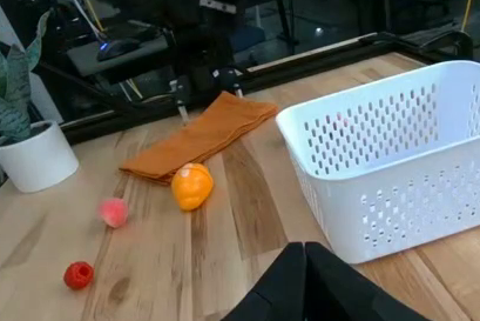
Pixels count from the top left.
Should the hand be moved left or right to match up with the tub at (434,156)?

right

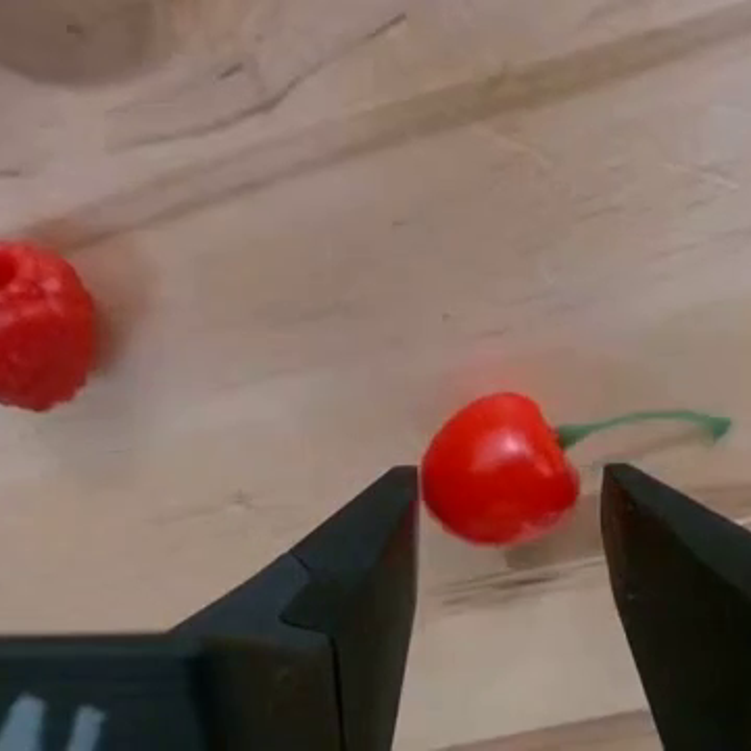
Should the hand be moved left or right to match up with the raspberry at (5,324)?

left

